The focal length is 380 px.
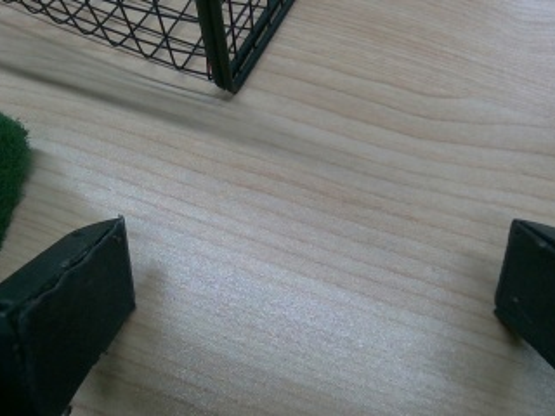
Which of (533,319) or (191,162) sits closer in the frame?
(533,319)

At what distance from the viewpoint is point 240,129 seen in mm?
121

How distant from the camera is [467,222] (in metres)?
0.105

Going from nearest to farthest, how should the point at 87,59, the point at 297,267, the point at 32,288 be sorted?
the point at 32,288, the point at 297,267, the point at 87,59

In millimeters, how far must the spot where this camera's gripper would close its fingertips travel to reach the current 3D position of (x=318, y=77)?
55

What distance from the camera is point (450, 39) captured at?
0.138m

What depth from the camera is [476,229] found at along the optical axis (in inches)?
4.09

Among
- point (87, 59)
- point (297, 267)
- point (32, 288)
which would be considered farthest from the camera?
point (87, 59)

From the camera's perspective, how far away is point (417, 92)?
0.126m

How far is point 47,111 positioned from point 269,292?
0.316ft

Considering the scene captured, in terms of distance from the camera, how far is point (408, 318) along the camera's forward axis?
3.68 inches

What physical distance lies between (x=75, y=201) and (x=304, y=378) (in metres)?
0.081

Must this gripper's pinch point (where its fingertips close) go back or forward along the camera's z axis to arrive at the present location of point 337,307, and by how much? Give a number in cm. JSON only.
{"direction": "back", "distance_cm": 1.7}

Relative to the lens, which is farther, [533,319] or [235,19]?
[235,19]

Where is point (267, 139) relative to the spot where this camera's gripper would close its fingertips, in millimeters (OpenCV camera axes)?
(-13, -28, 6)

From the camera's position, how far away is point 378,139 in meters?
0.118

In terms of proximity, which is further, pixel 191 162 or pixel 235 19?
pixel 235 19

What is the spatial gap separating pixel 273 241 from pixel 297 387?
0.121 ft

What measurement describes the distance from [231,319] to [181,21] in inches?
4.47

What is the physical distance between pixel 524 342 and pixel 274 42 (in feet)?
0.398

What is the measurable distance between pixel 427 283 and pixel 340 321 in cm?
2.5

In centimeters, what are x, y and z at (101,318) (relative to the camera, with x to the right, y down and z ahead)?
(-3.4, 2.1, 7.2)

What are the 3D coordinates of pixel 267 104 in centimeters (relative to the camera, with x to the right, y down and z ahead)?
(-0.3, -3.4, 12.5)

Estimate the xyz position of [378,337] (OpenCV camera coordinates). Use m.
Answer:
(0.025, 0.032, 0.092)

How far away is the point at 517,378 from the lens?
87mm

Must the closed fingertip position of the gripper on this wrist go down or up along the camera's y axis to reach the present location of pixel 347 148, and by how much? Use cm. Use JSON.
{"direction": "up", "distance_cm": 2.5}

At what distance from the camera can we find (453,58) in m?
0.134
